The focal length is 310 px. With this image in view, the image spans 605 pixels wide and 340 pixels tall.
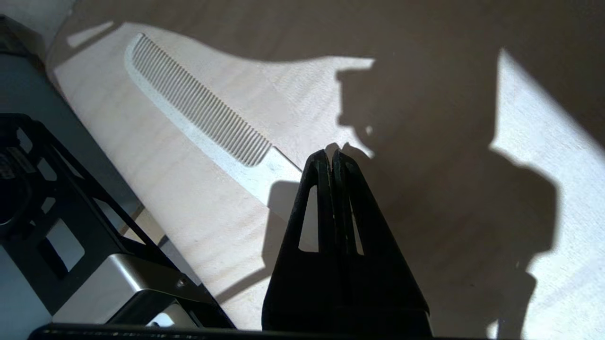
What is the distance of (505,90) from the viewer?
113 millimetres

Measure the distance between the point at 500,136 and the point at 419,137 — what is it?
3.0cm

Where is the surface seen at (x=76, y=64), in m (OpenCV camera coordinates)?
(-0.143, -0.066, 0.191)

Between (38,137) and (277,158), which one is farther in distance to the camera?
(38,137)

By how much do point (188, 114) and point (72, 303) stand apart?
0.321 meters

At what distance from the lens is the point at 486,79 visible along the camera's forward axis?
0.115 metres

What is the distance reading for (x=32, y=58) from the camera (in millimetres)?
1156

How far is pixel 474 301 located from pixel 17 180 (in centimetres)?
44.1

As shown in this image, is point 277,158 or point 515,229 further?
point 277,158

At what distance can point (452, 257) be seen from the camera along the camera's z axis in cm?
12.8

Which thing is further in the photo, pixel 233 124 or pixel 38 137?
pixel 38 137

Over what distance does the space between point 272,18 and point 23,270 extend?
443 millimetres

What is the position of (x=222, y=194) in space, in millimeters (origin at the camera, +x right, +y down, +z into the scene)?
(-43, 14, 163)

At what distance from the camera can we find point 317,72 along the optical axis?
0.444 feet

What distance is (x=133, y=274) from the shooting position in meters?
0.319

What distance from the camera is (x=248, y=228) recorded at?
0.526 feet

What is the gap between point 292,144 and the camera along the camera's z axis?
0.144 m

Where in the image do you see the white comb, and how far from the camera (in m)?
(198, 111), 0.160 m
